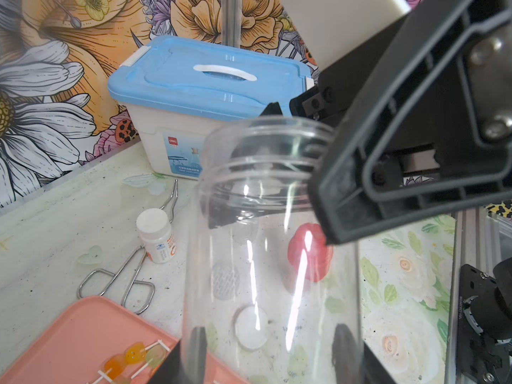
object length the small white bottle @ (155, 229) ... 8.8 cm
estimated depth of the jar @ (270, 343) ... 5.5 cm
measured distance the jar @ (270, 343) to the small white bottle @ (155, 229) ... 32.4 cm
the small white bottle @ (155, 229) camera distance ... 33.5 cm
